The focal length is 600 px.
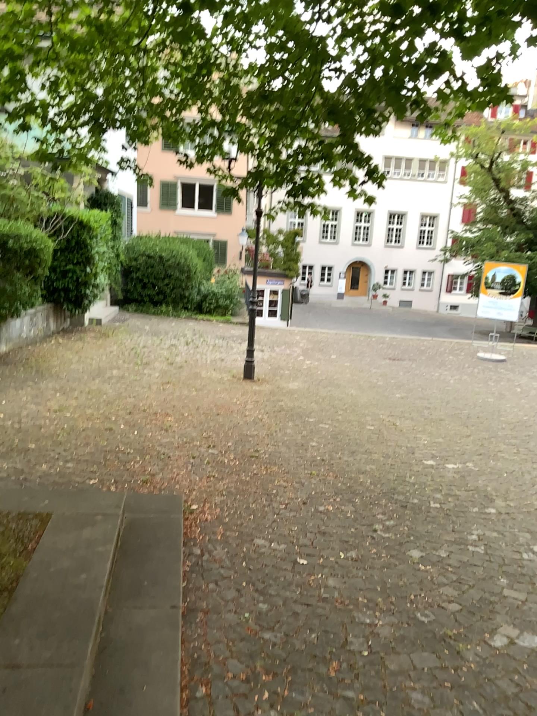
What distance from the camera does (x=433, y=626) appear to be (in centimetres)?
281

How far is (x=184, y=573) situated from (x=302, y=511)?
1.16 m

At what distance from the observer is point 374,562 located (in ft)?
11.2

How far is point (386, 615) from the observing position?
2875mm

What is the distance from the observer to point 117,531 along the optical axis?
3041mm

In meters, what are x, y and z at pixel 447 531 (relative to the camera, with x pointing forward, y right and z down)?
(3.93, 1.17, 1.16)

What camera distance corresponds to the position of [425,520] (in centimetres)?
409

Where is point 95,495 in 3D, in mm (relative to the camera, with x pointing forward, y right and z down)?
(3400, -996, 794)

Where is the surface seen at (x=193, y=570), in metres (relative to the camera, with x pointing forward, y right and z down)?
(3.20, -0.41, 1.15)

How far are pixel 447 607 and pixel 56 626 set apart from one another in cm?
187

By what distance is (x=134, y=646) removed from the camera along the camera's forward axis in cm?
236

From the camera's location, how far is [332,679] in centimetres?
239

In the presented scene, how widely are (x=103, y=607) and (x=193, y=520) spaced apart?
138 cm

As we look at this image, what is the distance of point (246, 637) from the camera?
2627 mm

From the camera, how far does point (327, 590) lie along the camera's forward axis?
10.1 feet
